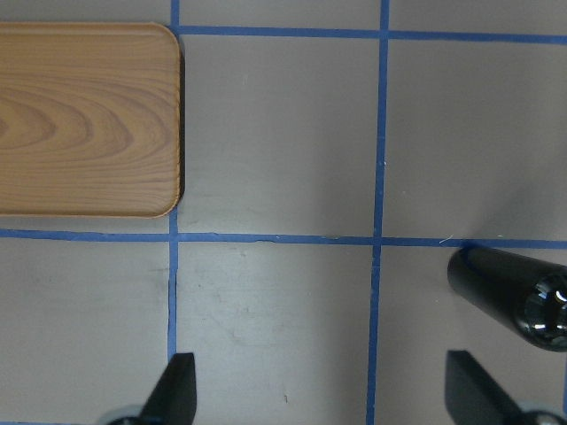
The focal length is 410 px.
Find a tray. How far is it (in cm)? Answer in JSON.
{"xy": [91, 93], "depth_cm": 47.3}
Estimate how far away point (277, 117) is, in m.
0.478
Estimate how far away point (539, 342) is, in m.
0.333
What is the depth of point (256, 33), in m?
0.472
